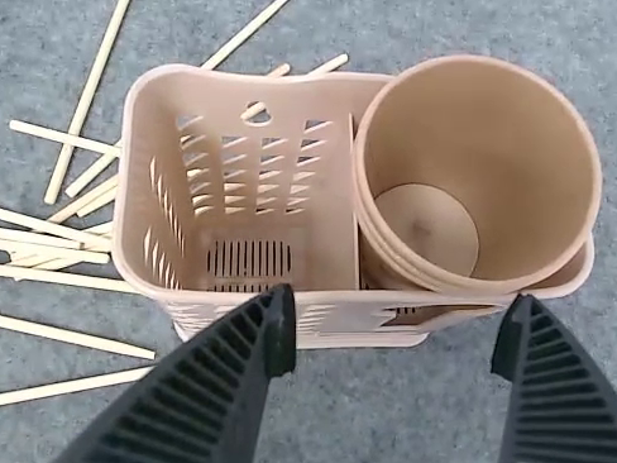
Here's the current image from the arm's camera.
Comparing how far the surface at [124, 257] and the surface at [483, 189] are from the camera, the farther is the surface at [483, 189].
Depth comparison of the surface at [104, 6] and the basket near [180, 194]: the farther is the surface at [104, 6].
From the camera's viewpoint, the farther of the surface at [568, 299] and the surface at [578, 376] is the surface at [568, 299].
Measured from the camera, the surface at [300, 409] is 30.2 cm away.
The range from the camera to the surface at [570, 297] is 34.0 cm.
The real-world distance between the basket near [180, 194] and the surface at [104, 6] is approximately 17.8 cm.
